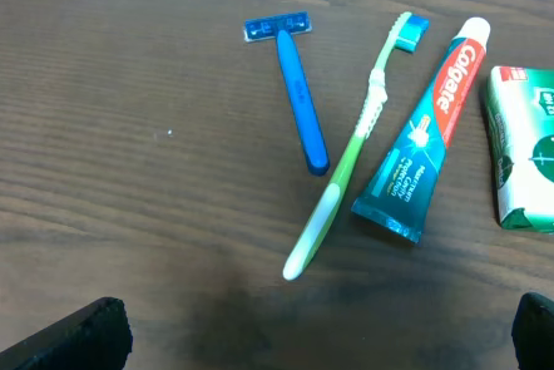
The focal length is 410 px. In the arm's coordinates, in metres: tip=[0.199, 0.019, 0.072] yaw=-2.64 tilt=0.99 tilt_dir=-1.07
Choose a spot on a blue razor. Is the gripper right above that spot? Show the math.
Blue razor: at (276, 26)
Spot straight below the gripper: (305, 358)
Error right in the image ≈ -0.022 m
Error up in the image ≈ 0.188 m
Image right, in the arm's axes = (cos(yaw), sin(yaw)) = (cos(-2.64), sin(-2.64)) = (-0.877, -0.481)
Image up, in the arm's axes = (-sin(yaw), cos(yaw)) = (0.481, -0.877)
Move = error right × image right + error up × image up = -0.022 × (-0.877, -0.481) + 0.188 × (0.481, -0.877) = (0.110, -0.154) m
New position = tip + move = (0.199, 0.019) + (0.110, -0.154) = (0.309, -0.135) m
Length of the move = √(0.110² + (-0.154)²) = 0.189 m
Lined up (within 0.02 m)? 0.189 ≥ 0.02, so no
